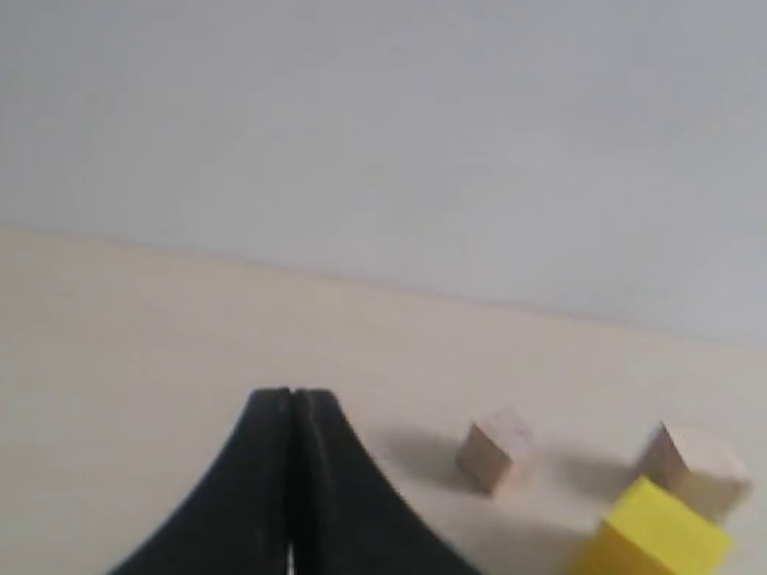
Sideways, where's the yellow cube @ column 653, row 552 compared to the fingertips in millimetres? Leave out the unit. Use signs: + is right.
+200

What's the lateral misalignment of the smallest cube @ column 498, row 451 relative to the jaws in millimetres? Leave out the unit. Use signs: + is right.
+138

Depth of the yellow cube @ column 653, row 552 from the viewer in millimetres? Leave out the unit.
409

